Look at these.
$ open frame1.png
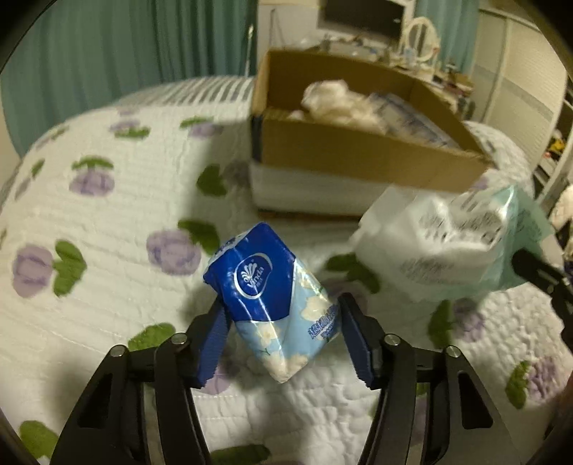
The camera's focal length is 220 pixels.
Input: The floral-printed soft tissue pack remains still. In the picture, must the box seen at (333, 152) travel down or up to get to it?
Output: down
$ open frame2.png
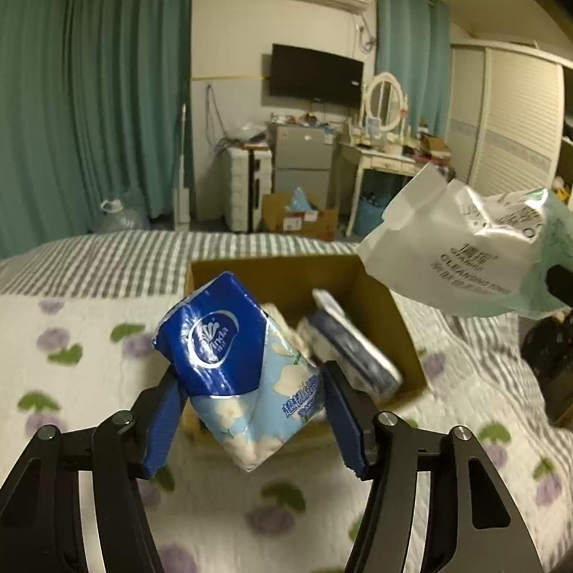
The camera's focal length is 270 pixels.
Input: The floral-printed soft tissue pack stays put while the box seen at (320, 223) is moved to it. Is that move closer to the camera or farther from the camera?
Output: closer
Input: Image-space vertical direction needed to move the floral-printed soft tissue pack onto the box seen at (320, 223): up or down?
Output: up
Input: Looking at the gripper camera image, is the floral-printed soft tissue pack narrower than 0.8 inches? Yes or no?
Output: No
